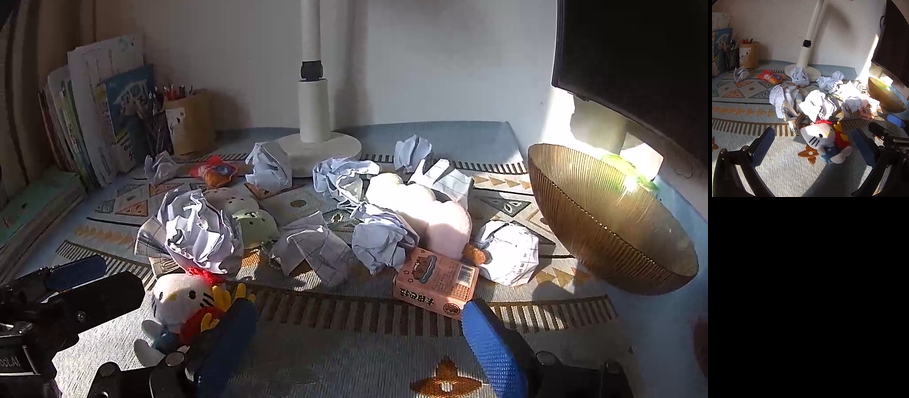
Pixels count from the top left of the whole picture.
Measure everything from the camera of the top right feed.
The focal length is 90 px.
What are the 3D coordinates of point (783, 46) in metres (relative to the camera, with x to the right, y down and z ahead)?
(-0.132, -0.250, 0.383)

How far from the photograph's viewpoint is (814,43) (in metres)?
0.40

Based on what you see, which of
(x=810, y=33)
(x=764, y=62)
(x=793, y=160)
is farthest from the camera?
(x=764, y=62)

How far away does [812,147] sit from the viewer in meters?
0.13

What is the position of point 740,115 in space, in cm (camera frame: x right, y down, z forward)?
(-15.3, 3.5, 16.0)

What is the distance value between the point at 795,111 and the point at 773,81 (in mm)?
152

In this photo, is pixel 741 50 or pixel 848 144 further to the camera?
pixel 741 50

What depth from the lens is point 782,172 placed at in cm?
10.3

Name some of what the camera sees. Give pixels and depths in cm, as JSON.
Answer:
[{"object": "white cat plush", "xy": [822, 136], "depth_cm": 13.3}]

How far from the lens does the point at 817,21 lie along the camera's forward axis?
32.8 cm

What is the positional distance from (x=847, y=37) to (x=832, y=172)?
562 mm

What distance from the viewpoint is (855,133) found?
0.306 feet

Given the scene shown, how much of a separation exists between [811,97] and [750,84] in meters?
0.22

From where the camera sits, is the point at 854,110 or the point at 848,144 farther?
the point at 854,110

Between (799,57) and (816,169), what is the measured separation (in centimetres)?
38.8

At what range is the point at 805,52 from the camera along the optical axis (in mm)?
352

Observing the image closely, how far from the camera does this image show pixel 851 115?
24.8 centimetres

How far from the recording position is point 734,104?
175 mm
